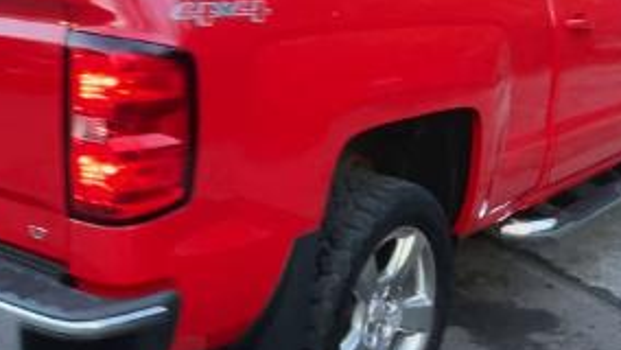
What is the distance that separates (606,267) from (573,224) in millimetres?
897

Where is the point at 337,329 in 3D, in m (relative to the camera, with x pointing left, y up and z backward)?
(-0.07, -0.42, -2.75)

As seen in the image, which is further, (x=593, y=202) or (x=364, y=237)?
(x=593, y=202)

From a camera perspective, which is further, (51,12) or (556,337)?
(556,337)

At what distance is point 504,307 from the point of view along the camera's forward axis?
14.3ft

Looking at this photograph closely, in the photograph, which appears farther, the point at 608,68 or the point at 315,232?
the point at 608,68

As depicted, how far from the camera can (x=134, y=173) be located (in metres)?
2.15

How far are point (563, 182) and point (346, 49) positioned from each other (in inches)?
80.0

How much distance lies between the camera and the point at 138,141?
214 centimetres

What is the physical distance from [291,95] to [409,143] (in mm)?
1033

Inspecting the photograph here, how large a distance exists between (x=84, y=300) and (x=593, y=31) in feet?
8.97

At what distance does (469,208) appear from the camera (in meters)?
3.52

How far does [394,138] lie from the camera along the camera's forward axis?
10.9 ft

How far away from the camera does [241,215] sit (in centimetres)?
240

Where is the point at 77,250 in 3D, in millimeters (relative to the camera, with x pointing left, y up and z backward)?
(529, -172, -2221)

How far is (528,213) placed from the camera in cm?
442

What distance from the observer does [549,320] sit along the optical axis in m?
4.25

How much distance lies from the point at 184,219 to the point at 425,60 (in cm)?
107

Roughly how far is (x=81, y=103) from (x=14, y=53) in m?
0.24

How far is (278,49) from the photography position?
7.93 ft

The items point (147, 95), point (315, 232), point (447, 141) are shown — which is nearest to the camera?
point (147, 95)

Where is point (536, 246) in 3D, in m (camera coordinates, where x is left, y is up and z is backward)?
(-1.14, -0.36, -5.19)

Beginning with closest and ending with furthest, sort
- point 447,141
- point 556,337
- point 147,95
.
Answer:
point 147,95
point 447,141
point 556,337
